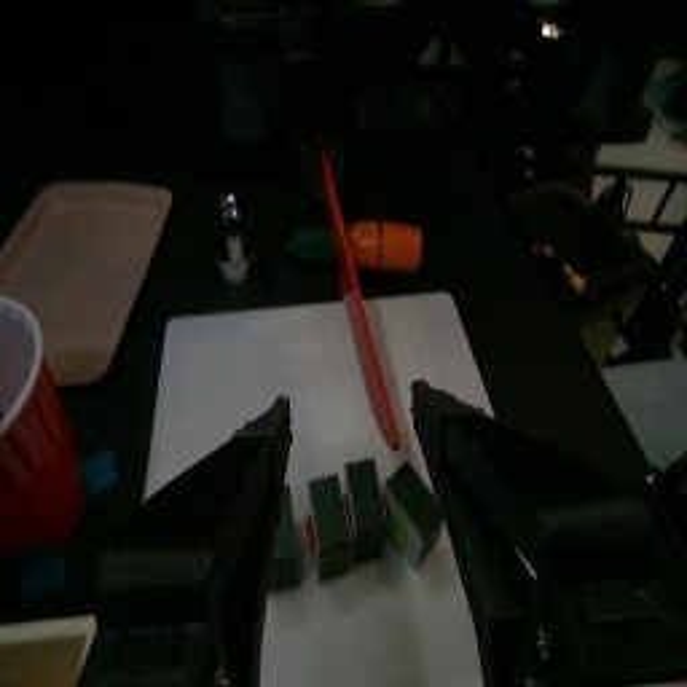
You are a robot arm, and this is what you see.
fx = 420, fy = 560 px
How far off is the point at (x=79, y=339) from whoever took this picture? Its depth is about 345 mm.
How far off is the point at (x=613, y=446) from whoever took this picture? Its depth is about 293 mm.
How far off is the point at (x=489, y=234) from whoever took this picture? Its depth is about 425 mm.
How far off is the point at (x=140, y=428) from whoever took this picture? Its depth is about 300 mm.
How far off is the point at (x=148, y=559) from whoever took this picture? Its depth is about 69 mm.
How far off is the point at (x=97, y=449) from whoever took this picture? Its depth is about 291 mm.
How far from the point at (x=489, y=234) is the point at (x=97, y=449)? Best guess: 378 mm.
